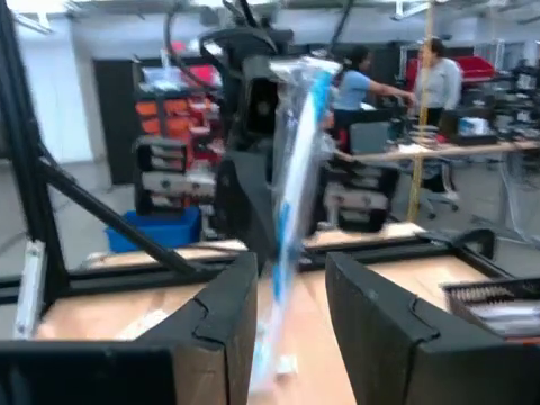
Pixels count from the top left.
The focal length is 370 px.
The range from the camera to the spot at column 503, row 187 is two hundred eighty-four centimetres.
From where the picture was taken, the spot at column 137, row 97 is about two hundred fifty-two centimetres away.
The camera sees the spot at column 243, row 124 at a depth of twenty-six centimetres.
